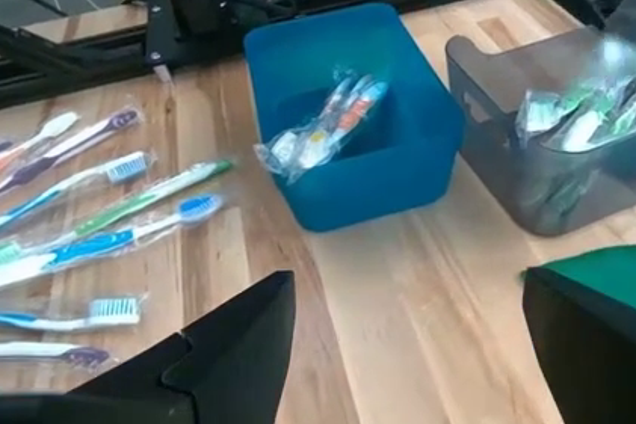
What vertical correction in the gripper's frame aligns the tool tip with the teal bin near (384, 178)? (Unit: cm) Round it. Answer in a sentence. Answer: For the arm to point straight at the teal bin near (384, 178), its up/down shift in the tool frame is 4 cm down.
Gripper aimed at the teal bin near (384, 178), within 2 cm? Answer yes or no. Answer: No.
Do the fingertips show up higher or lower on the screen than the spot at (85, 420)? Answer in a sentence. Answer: In the image, the fingertips appear higher than the spot at (85, 420).
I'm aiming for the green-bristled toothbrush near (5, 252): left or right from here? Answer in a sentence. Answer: Measured against the claw, the green-bristled toothbrush near (5, 252) lies left.
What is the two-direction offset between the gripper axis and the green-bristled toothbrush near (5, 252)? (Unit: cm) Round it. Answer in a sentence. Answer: The alignment correction needed for the green-bristled toothbrush near (5, 252) in the gripper's own frame is 26 cm to the left and 9 cm down.
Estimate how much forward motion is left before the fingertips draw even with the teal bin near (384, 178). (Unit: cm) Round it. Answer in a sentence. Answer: To be level with the teal bin near (384, 178), the gripper must still advance 20 cm.
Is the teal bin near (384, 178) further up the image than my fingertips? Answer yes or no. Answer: Yes.
